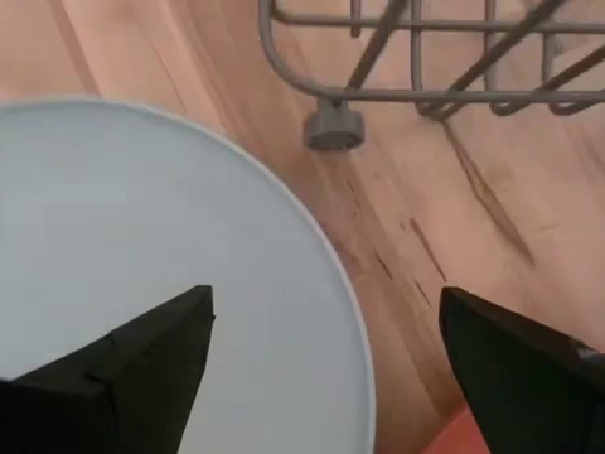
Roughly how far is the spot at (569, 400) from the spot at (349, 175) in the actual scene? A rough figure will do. Estimated: 15 centimetres.
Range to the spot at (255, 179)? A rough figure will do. Close to 20 centimetres.
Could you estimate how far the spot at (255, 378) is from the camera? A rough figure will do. Estimated at 20 centimetres.
